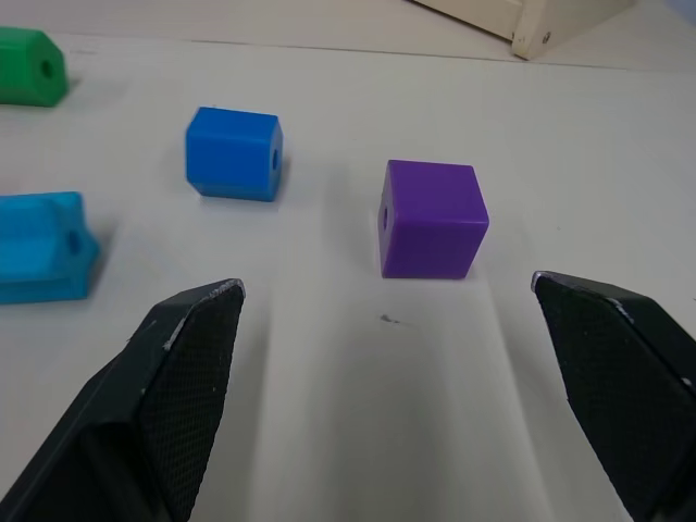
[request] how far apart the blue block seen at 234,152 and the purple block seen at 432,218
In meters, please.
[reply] 0.074
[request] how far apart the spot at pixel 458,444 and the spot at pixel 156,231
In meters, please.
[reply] 0.123
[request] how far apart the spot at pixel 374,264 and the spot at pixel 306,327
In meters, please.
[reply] 0.037
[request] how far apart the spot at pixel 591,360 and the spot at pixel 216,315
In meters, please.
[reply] 0.072
